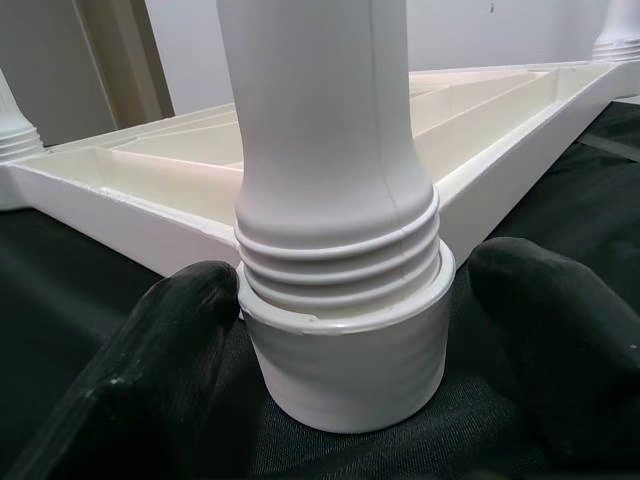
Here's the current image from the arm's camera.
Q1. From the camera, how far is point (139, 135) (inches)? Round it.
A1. 13in.

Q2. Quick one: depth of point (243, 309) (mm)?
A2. Close to 85mm.

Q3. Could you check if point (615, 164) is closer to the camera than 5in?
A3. No

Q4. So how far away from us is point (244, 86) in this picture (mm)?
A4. 69mm or so.

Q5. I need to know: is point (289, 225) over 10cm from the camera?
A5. No

